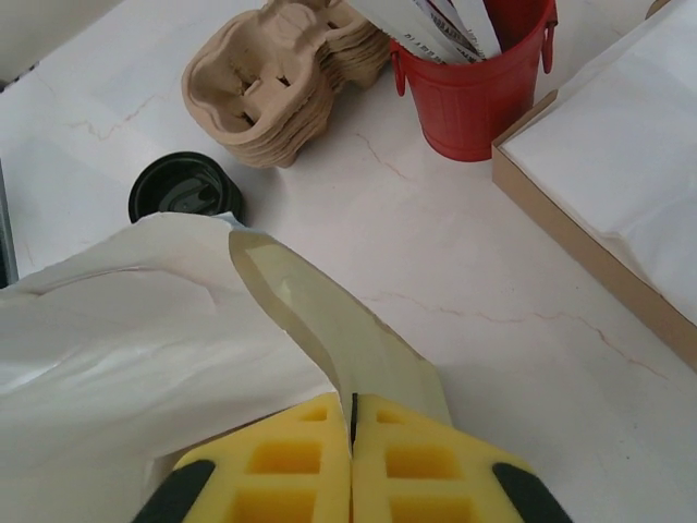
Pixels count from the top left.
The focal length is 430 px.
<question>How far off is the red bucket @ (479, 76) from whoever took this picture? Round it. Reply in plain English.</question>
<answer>The distance between the lens and the red bucket @ (479, 76) is 26 centimetres.</answer>
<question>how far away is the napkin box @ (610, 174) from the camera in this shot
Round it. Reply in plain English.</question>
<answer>From the lens, the napkin box @ (610, 174) is about 27 centimetres away.</answer>
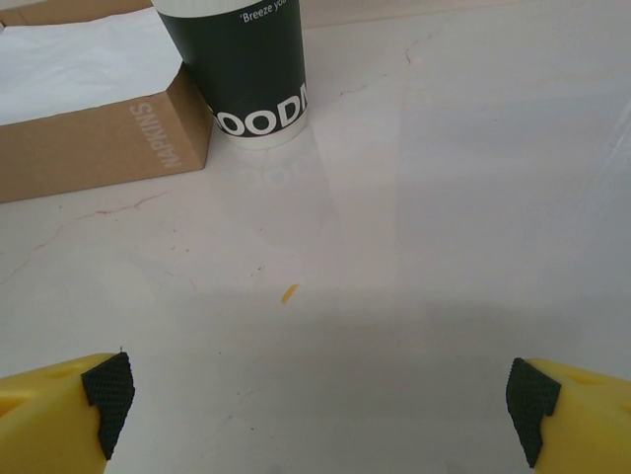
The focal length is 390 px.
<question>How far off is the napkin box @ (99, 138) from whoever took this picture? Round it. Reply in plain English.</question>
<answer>The distance between the lens and the napkin box @ (99, 138) is 24 centimetres.</answer>
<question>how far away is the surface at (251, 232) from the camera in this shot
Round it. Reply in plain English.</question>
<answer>From the lens, the surface at (251, 232) is about 22 centimetres away.</answer>
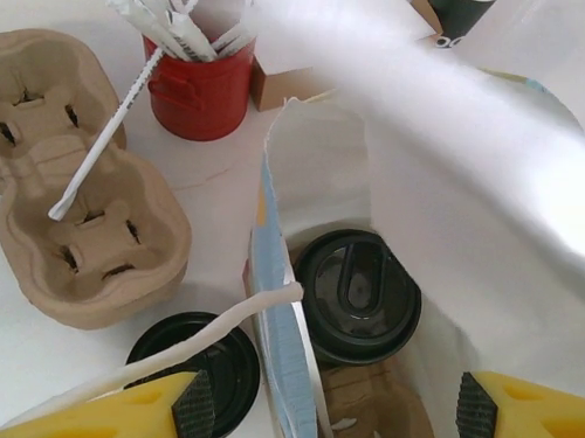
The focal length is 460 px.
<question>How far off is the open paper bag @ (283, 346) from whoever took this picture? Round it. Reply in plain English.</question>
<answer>The distance between the lens and the open paper bag @ (283, 346) is 14 centimetres.</answer>
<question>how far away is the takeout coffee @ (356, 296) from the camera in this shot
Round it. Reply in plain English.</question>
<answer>From the lens, the takeout coffee @ (356, 296) is about 28 centimetres away.</answer>
